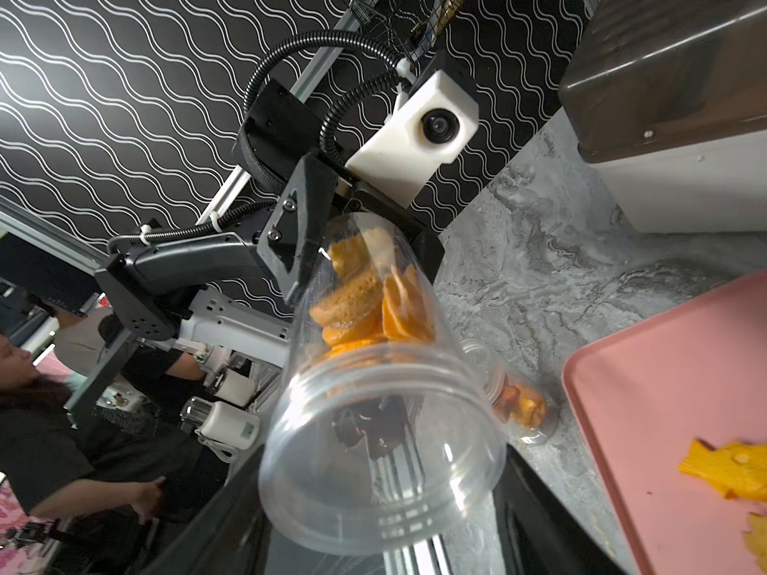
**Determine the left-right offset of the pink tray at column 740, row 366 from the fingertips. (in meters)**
right by 0.298 meters

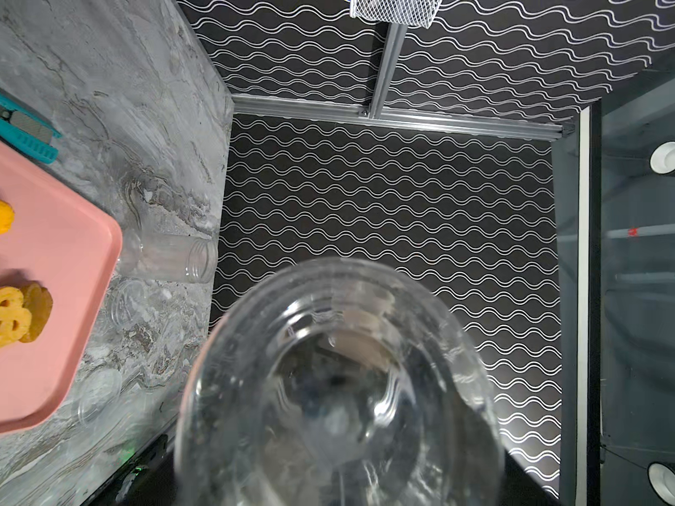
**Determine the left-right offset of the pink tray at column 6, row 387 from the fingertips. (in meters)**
left by 0.320 meters

